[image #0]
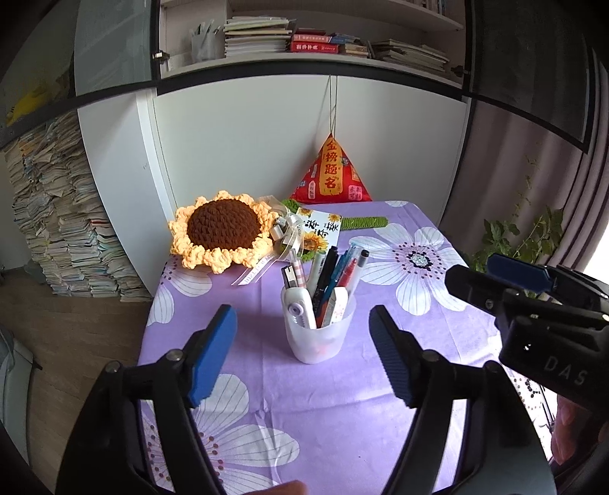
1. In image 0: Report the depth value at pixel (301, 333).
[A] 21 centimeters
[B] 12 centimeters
[A] 21 centimeters
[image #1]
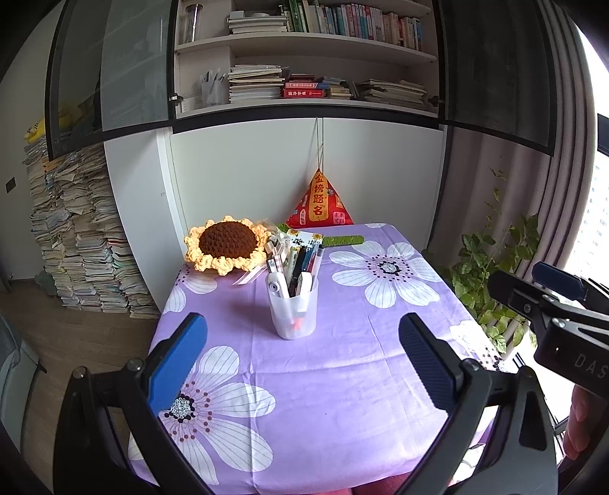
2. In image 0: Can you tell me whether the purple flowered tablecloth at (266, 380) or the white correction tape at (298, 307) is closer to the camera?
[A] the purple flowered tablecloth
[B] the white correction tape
[B] the white correction tape
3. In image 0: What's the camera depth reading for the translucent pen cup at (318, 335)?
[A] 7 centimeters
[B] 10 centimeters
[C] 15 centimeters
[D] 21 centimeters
[D] 21 centimeters
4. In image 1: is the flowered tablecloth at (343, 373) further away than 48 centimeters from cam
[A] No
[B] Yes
[A] No
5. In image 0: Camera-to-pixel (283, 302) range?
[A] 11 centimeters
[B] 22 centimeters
[B] 22 centimeters
